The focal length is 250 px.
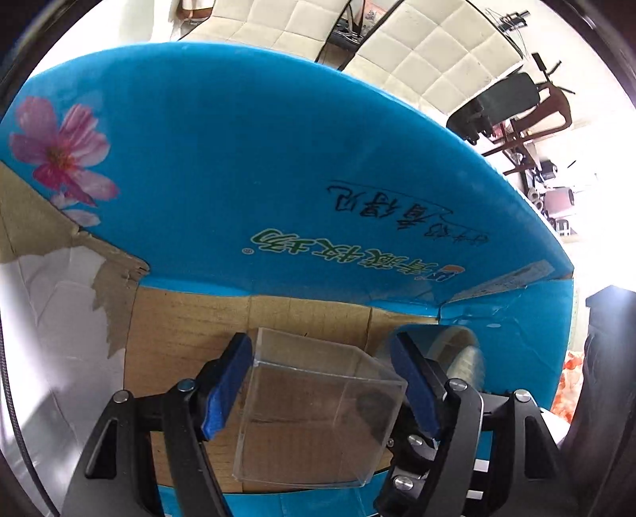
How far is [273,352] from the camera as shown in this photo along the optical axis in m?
0.13

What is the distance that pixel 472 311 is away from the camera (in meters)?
0.16

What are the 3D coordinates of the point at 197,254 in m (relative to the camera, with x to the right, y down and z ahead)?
(-0.050, -0.006, 0.090)

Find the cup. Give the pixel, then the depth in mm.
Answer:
(456, 350), 117 mm

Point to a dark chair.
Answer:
(512, 99)

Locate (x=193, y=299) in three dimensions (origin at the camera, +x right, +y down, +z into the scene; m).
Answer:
(-0.068, 0.016, 0.119)

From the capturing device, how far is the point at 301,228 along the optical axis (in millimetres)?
77

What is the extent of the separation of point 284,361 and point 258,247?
79 millimetres

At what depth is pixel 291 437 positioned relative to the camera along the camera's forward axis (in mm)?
138

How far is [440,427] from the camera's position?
0.06 metres

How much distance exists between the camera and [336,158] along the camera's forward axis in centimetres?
5.0

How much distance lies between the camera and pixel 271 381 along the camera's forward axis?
0.13 m

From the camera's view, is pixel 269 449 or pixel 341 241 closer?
pixel 341 241

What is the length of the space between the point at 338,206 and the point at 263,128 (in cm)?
3.2

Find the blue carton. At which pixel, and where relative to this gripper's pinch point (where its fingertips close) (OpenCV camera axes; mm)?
[278, 158], offset (-9, -60, -81)

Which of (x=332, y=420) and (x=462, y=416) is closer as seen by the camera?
(x=462, y=416)

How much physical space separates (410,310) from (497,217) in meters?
0.11

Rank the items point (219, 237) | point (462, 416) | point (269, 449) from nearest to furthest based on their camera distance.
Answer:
point (462, 416) → point (219, 237) → point (269, 449)

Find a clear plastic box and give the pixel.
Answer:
(318,409)

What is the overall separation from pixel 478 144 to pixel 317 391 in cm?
208.9

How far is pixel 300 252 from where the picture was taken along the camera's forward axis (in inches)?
3.63
